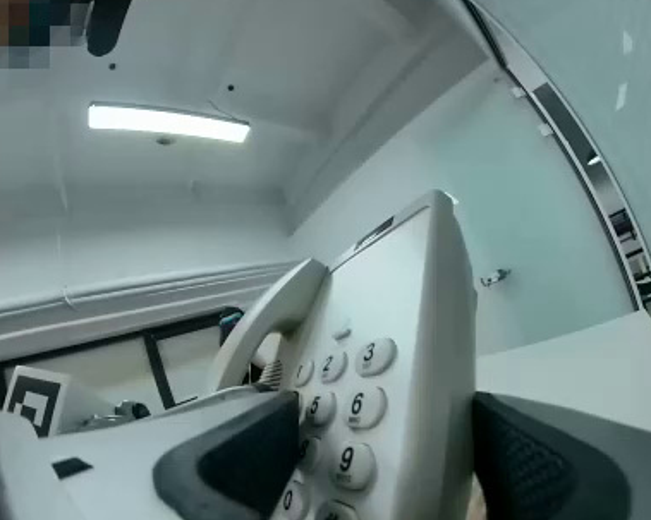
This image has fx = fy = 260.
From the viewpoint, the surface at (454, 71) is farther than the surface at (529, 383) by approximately 1.1 m.
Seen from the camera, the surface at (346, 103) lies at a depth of 2.5 m.
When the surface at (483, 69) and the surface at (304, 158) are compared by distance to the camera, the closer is the surface at (483, 69).
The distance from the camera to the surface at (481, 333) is 1.6 m.
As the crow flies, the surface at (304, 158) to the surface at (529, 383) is 3.2 m.
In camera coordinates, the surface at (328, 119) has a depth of 2.7 m.
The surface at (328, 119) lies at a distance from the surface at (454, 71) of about 1.5 m.
